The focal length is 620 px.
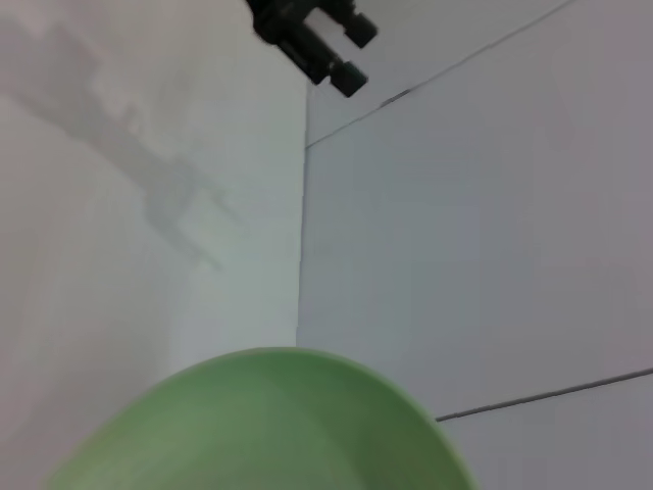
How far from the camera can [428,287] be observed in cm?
56.5

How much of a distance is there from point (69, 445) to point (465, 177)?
40.9cm

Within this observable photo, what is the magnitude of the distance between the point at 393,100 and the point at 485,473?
44.4 cm

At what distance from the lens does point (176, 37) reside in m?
0.656

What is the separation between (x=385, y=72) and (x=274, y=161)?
0.182 metres

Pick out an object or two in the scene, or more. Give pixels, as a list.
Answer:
- plate [266,430]

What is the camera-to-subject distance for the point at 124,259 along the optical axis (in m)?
0.488

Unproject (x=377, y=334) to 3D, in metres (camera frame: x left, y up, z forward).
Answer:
(-0.041, -0.082, 0.576)

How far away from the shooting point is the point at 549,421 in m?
0.441

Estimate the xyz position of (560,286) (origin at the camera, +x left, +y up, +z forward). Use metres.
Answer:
(-0.177, -0.031, 0.485)

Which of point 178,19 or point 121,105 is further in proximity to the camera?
point 178,19

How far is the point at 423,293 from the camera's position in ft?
1.853

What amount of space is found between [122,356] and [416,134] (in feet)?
1.281

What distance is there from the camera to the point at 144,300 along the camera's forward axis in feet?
1.611

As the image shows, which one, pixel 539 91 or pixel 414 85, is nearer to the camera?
pixel 539 91

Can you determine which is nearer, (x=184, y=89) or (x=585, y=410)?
(x=585, y=410)

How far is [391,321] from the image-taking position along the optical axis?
22.56 inches

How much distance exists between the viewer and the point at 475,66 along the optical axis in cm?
67.1
